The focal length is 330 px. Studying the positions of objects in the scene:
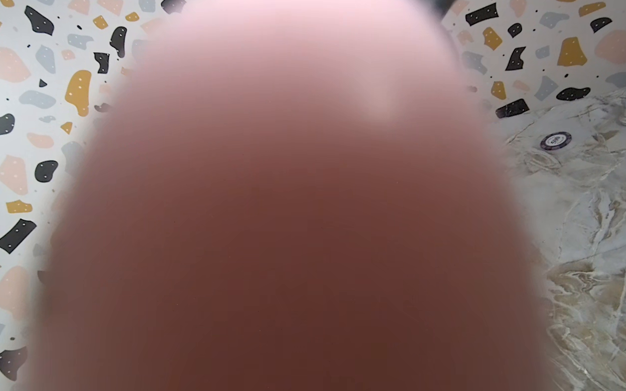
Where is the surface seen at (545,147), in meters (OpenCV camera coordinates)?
(0.381, -0.071, 0.570)

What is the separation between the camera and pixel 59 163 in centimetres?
53.1

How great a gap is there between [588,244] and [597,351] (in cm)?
13.4

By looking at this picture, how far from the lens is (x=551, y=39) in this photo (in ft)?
2.086

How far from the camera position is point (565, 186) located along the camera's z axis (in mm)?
493

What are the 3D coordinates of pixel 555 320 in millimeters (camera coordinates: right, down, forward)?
(270, 131, 371)

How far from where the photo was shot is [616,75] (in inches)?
24.70

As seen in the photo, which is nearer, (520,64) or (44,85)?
(44,85)

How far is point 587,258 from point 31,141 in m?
0.784

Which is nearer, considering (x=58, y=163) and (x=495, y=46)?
(x=58, y=163)

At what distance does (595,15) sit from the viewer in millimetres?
592

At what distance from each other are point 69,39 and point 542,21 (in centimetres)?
81.2

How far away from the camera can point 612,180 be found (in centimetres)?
46.1

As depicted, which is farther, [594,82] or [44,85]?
[594,82]

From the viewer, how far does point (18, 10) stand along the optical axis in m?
0.523

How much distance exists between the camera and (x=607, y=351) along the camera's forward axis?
32.6 centimetres

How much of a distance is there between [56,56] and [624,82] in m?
0.976

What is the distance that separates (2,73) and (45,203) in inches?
7.38

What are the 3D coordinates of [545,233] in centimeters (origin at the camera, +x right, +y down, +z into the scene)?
(31.1, 4.9, 45.6)

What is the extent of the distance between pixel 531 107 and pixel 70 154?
0.869 metres

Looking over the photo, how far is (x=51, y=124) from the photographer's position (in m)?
0.530
